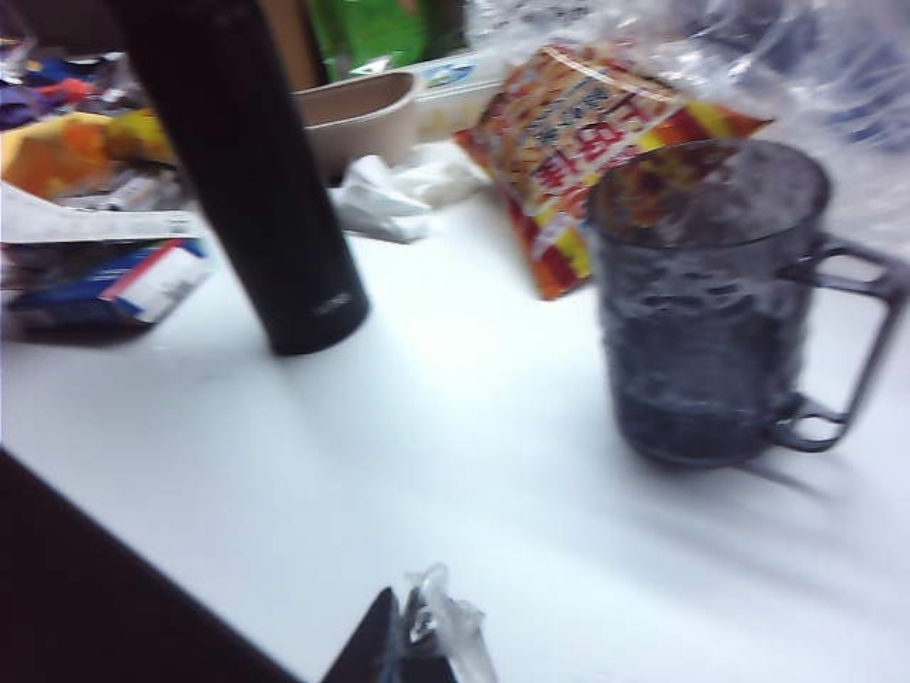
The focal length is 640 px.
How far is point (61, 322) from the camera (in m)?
0.445
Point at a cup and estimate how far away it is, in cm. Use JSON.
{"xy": [715, 313], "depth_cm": 20.1}
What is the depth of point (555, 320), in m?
0.336
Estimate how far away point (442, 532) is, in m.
0.246
